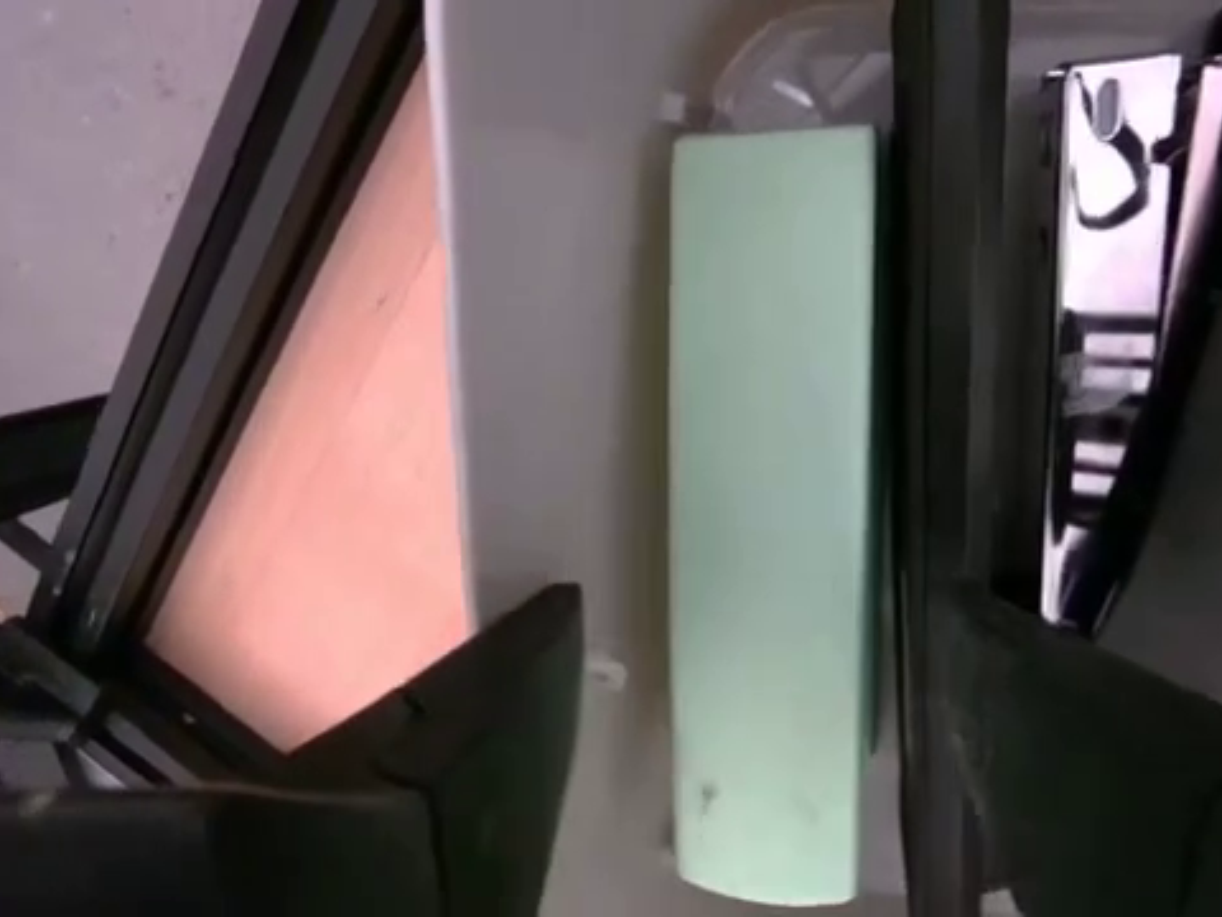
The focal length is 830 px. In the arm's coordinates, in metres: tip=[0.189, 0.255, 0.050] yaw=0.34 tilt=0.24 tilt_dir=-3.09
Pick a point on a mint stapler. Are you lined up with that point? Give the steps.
Mint stapler: pixel (772, 485)
Spot straight below the gripper: (755, 602)
Gap right in the image: about 0.001 m
Gap up in the image: about 0.015 m
Image right, in the arm's axes = (cos(yaw), sin(yaw)) = (cos(0.34), sin(0.34)) = (0.943, 0.333)
Image up, in the arm's axes = (-sin(yaw), cos(yaw)) = (-0.333, 0.943)
Move = gap right * image right + gap up * image up = 0.001 * (0.943, 0.333) + 0.015 * (-0.333, 0.943) = (-0.004, 0.014) m
Target = tip + move = (0.189, 0.255) + (-0.004, 0.014) = (0.185, 0.269) m
Length of the move = sqrt((-0.004)^2 + 0.014^2) = 0.015 m
Lined up (within 0.02 m)? 0.015 < 0.02, so yes
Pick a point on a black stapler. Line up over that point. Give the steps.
Black stapler: pixel (1179, 383)
Spot straight below the gripper: (755, 602)
Gap right in the image: about 0.054 m
Gap up in the image: about 0.029 m
Image right, in the arm's axes = (cos(yaw), sin(yaw)) = (cos(0.34), sin(0.34)) = (0.943, 0.333)
Image up, in the arm's axes = (-sin(yaw), cos(yaw)) = (-0.333, 0.943)
Move = gap right * image right + gap up * image up = 0.054 * (0.943, 0.333) + 0.029 * (-0.333, 0.943) = (0.041, 0.045) m
Target = tip + move = (0.189, 0.255) + (0.041, 0.045) = (0.230, 0.300) m
Length of the move = sqrt(0.041^2 + 0.045^2) = 0.061 m
Lined up before moving (within 0.02 m)? 0.061 >= 0.02, so no
